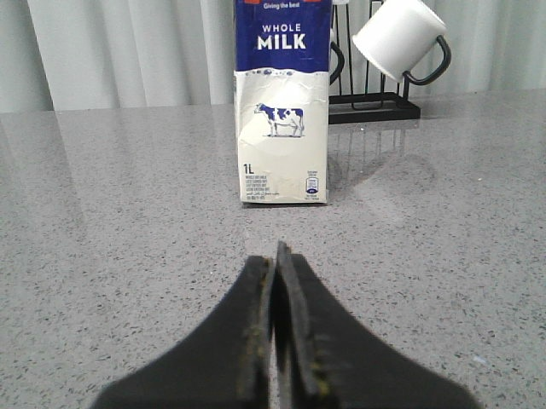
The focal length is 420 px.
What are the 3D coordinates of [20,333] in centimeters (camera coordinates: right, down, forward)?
(-14.0, 8.2, 23.2)

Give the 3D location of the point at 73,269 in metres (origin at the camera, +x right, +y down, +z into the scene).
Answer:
(-0.137, 0.057, 0.288)

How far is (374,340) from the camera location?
7.4 cm

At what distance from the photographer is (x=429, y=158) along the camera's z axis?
454 mm

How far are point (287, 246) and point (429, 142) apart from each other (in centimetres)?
28.9

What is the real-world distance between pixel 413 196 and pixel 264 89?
0.160 m

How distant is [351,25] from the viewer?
0.702 meters

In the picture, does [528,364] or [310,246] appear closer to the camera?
[528,364]

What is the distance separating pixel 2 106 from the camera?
766mm

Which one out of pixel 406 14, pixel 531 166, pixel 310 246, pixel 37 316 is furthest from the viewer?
pixel 406 14

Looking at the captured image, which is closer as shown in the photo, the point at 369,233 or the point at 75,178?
the point at 369,233

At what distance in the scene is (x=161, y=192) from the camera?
16.01 inches

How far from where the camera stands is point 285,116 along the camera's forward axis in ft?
1.073

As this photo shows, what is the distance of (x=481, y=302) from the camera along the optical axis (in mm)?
236

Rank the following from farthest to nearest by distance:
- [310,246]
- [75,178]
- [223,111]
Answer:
1. [223,111]
2. [75,178]
3. [310,246]

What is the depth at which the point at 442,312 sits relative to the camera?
0.230 m

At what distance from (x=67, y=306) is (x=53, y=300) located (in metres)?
0.013

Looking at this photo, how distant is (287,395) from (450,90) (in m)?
0.777

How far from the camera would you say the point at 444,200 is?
1.174ft

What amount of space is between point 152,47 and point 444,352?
679mm

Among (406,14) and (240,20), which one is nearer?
(240,20)

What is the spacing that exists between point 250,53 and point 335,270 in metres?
0.169

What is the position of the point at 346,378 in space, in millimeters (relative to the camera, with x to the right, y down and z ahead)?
(11, 28, 62)
